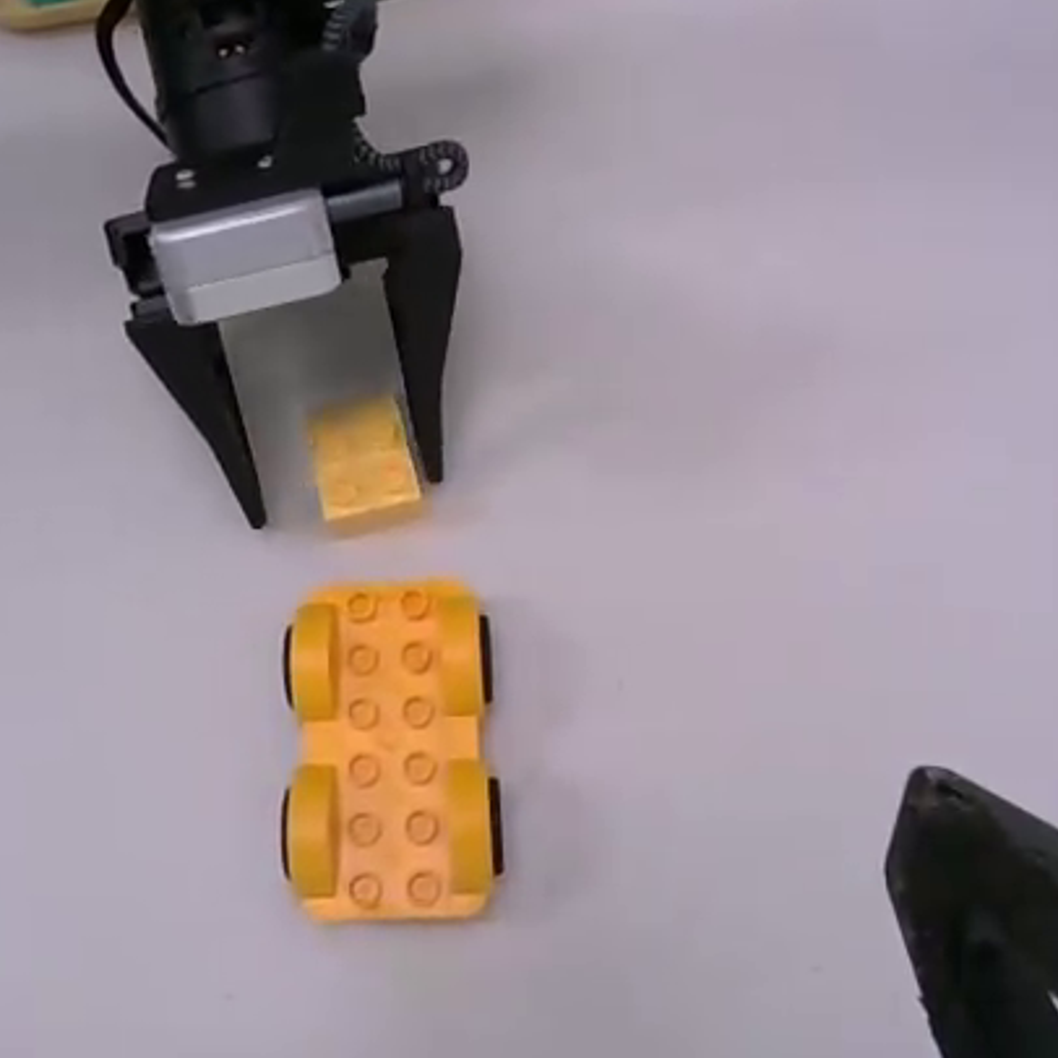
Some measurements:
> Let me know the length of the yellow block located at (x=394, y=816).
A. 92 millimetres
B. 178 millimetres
A
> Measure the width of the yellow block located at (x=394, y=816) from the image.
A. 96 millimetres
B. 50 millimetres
B
